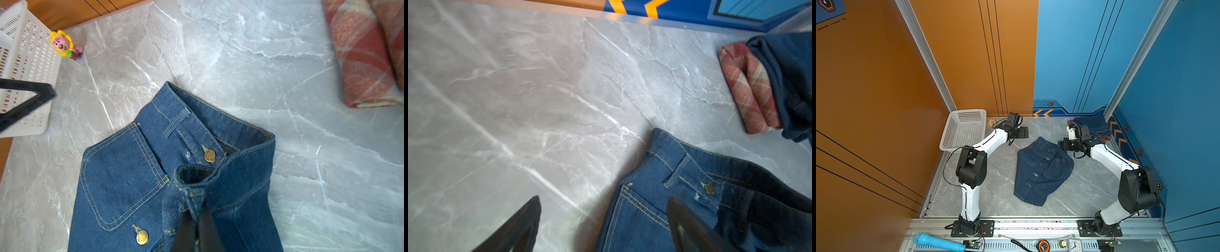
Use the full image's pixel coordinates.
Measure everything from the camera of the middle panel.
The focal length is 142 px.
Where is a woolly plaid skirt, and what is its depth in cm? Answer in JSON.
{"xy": [745, 87], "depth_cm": 31.2}
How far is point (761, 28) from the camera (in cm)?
44.0
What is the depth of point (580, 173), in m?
0.205
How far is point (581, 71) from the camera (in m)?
0.235
